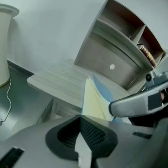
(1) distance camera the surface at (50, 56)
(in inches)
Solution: 19.7 in
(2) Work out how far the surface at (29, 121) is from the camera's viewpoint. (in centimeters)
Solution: 32.3 cm
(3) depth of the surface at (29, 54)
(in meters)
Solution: 0.464 m
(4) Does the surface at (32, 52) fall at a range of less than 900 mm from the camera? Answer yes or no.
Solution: yes
